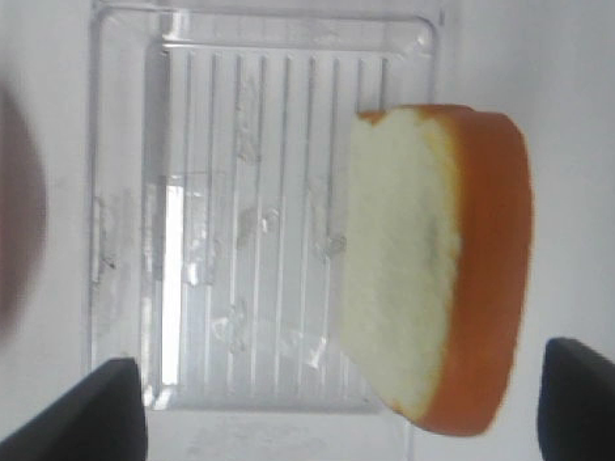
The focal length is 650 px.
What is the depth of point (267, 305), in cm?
30.6
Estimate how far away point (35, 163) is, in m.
0.301
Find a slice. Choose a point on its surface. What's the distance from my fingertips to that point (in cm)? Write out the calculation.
Where the fingertips would meet: at (331, 395), depth ≈ 12.0 cm
Slice: at (439, 199), depth ≈ 18.8 cm
Ahead = object depth - fingertip depth = 18.8 - 12.0 = 6.8 cm
Right of the fingertips ≈ 3.1 cm
Down from the fingertips ≈ -3.9 cm
Distance = √(ahead² + right² + down²) = √(6.8² + 3.1² + (-3.9)²) = 8.4 cm
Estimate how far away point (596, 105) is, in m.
0.296
